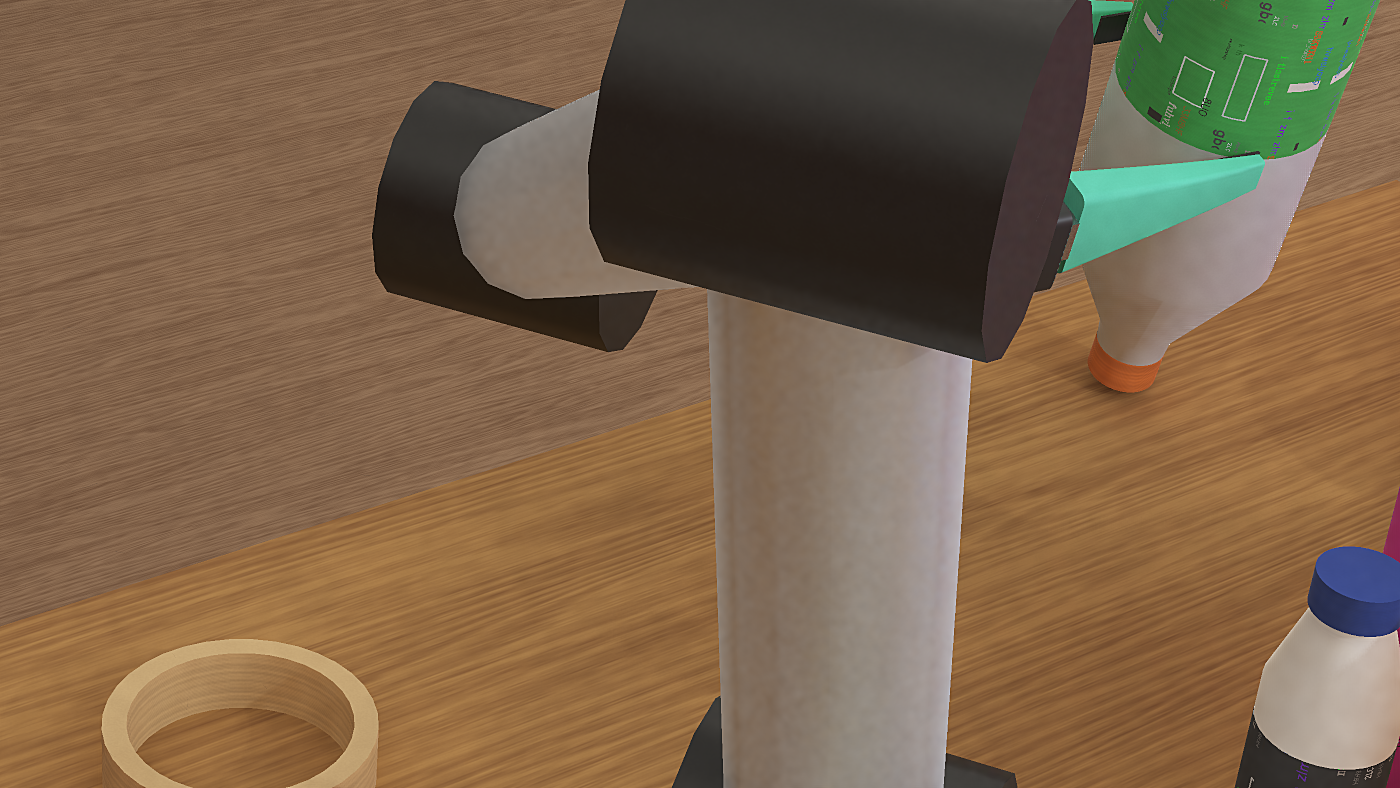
1. Give me the depth of the bottle at x=1204, y=112. I need it in centimetres.
115.7 cm
2. How far into the scene is the surface at x=705, y=99, counting from the camera (centimetres)?
60.7 cm
3. What is the distance between the bottle at x=1204, y=112 and the surface at x=231, y=655, measured point to point (centimetres)?
41.9 cm
4. Depth reading at the surface at x=106, y=729 (centimetres)?
101.2 cm
5. Is the surface at x=807, y=627 further away from the camera than the surface at x=1281, y=725? (Y/N)
N
